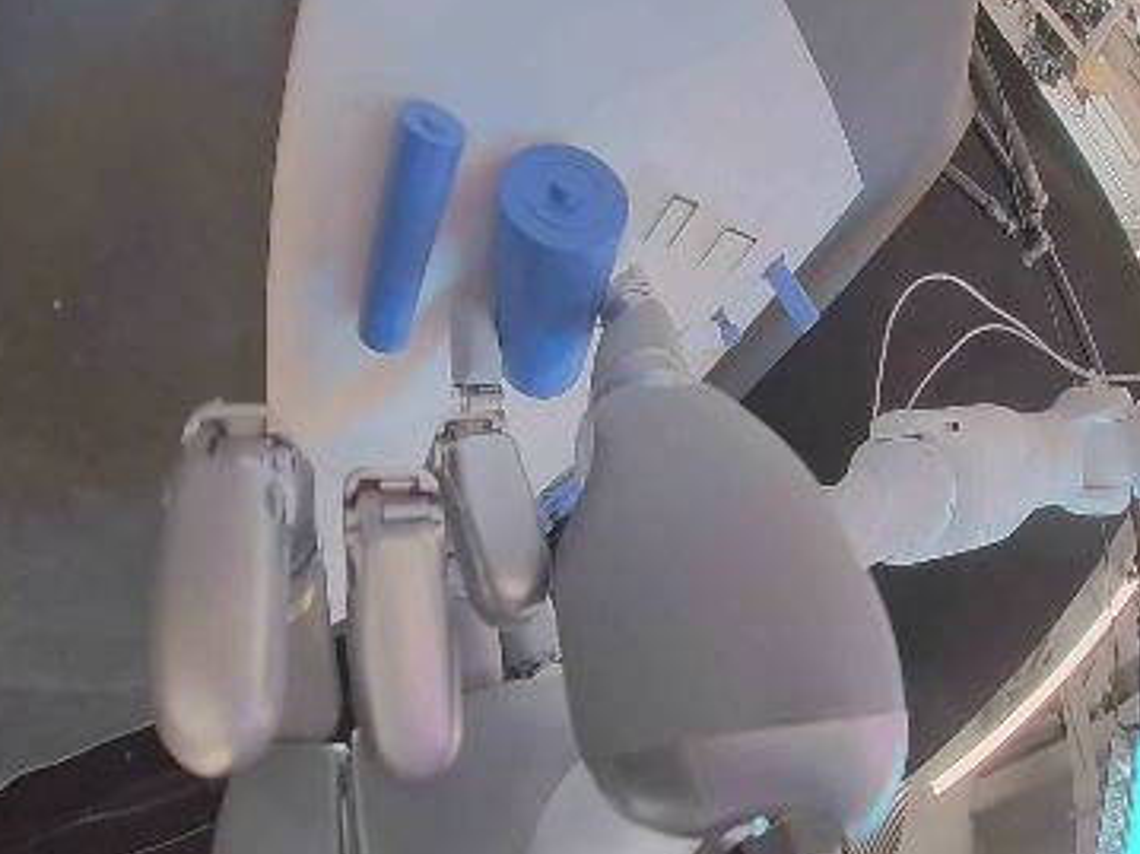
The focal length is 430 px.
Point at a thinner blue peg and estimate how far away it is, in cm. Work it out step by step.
Pixel: (411, 230)
Edges: (385, 353), (437, 105)
Size in the image = sqrt((437 - 385)^2 + (353 - 105)^2) = 253 px
Physical size ≈ 4.9 cm
Distance from the camera = focal length * physical size / size in the image = 430 * 4.9 / 253 = 8.3 cm
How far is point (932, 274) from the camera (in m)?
0.545
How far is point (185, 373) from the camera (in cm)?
8.2
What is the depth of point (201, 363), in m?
0.084
